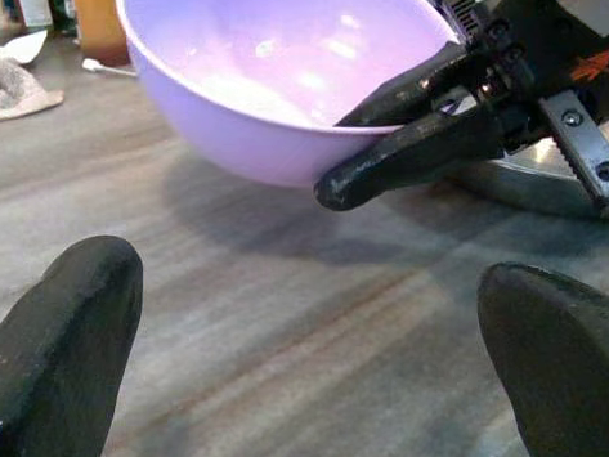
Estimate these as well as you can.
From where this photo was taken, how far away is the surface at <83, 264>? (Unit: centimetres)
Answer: The estimated depth of the surface at <83, 264> from the camera is 8.0 centimetres.
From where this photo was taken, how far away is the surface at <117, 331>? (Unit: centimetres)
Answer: The estimated depth of the surface at <117, 331> from the camera is 8.4 centimetres.
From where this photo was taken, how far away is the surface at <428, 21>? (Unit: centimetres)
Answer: The estimated depth of the surface at <428, 21> from the camera is 23.7 centimetres.
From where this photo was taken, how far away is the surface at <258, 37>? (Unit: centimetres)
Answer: The estimated depth of the surface at <258, 37> from the camera is 26.6 centimetres.
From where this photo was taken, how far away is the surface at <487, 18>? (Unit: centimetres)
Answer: The estimated depth of the surface at <487, 18> from the camera is 18.1 centimetres.
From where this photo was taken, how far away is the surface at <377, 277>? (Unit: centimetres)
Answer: The estimated depth of the surface at <377, 277> from the camera is 20.9 centimetres.
